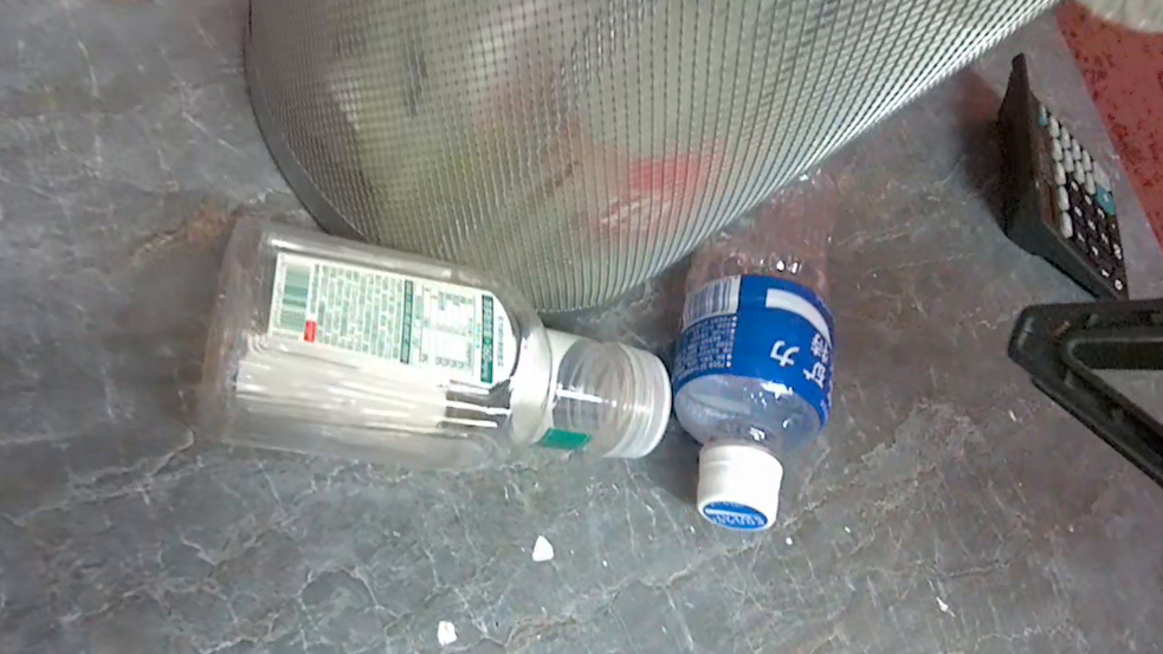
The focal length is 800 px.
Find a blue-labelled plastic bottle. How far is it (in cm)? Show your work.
Location: (756, 319)
Opposite edges: (678, 350), (832, 354)
Apparent size = √((832 - 678)² + (354 - 350)²) = 154 px
Actual size ≈ 6.0 cm
Distance from the camera = focal length · actual size / apparent size = 800 · 6.0 / 154 = 31.2 cm
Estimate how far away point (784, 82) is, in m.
0.197
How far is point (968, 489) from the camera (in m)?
0.425
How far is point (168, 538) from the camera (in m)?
0.251
